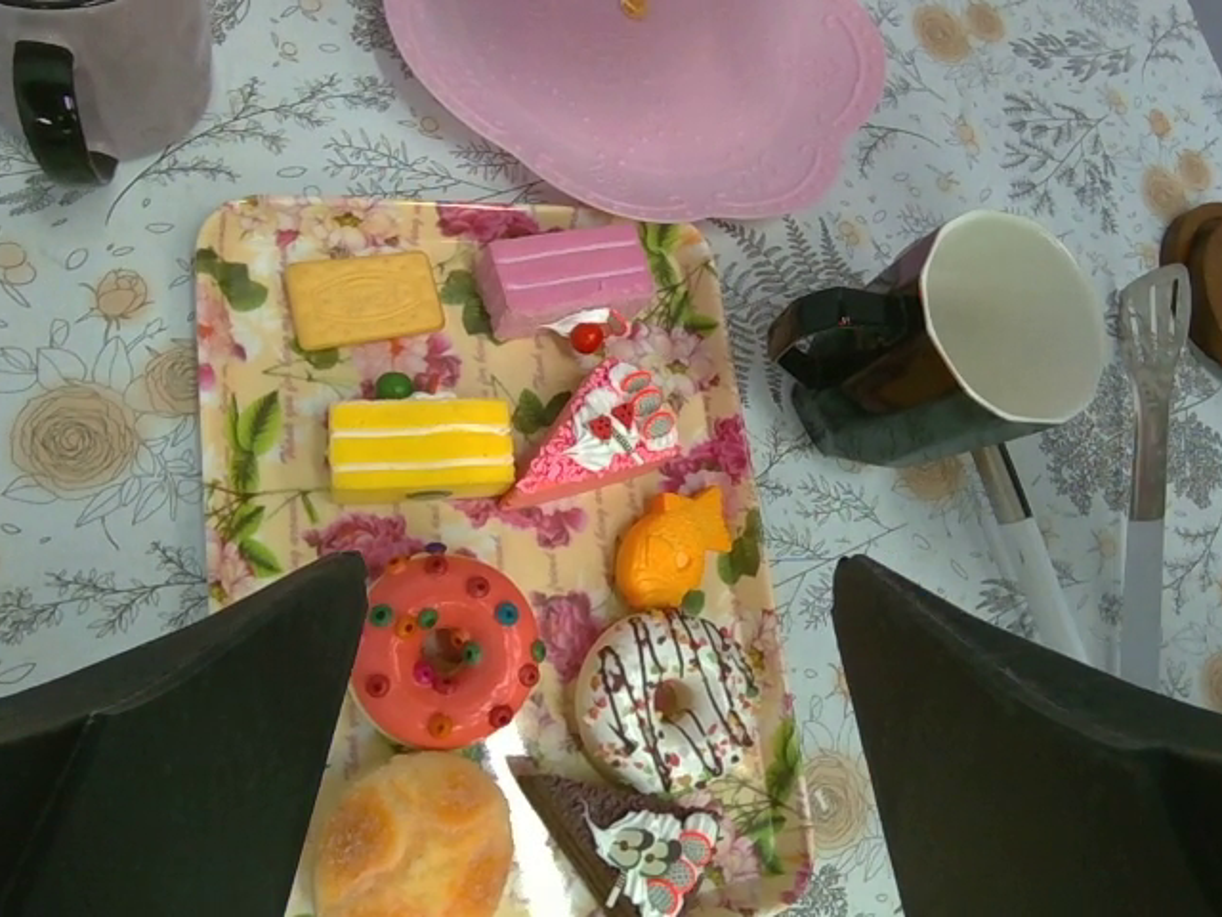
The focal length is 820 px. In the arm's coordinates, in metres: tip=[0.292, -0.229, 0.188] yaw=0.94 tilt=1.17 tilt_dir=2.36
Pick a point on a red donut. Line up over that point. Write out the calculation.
Red donut: at (449, 654)
Going straight down, the gripper lands at: (463, 628)
Gap right in the image ≈ -0.004 m
Gap up in the image ≈ -0.009 m
Image right, in the arm's axes = (cos(yaw), sin(yaw)) = (cos(0.94), sin(0.94)) = (0.590, 0.808)
Image up, in the arm's axes = (-sin(yaw), cos(yaw)) = (-0.808, 0.590)
Move = gap right × image right + gap up × image up = -0.004 × (0.590, 0.808) + (-0.009) × (-0.808, 0.590) = (0.005, -0.009) m
Target = tip + move = (0.292, -0.229) + (0.005, -0.009) = (0.297, -0.238) m
Distance to move = √(0.005² + (-0.009)²) = 0.010 m
Lined up already (within 0.02 m)? 0.010 < 0.02, so yes
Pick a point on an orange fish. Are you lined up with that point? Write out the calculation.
Orange fish: at (678, 530)
Going straight down, the gripper lands at: (463, 628)
Gap right in the image ≈ 0.086 m
Gap up in the image ≈ 0.042 m
Image right, in the arm's axes = (cos(yaw), sin(yaw)) = (cos(0.94), sin(0.94)) = (0.590, 0.808)
Image up, in the arm's axes = (-sin(yaw), cos(yaw)) = (-0.808, 0.590)
Move = gap right × image right + gap up × image up = 0.086 × (0.590, 0.808) + 0.042 × (-0.808, 0.590) = (0.017, 0.094) m
Target = tip + move = (0.292, -0.229) + (0.017, 0.094) = (0.309, -0.135) m
Distance to move = √(0.017² + 0.094²) = 0.096 m
Lined up (within 0.02 m)? 0.096 ≥ 0.02, so no
